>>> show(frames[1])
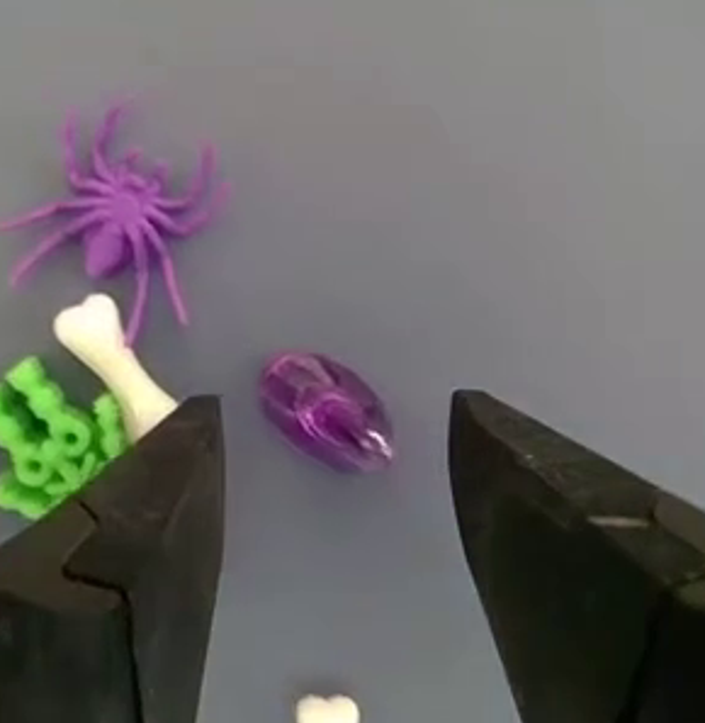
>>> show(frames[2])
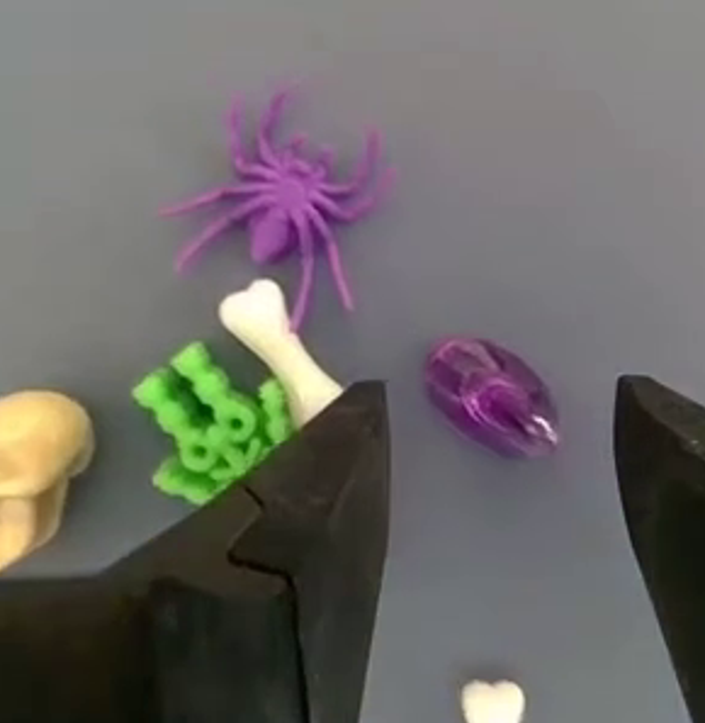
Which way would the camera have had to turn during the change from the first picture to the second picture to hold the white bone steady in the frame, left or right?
Right

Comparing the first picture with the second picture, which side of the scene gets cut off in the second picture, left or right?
Right

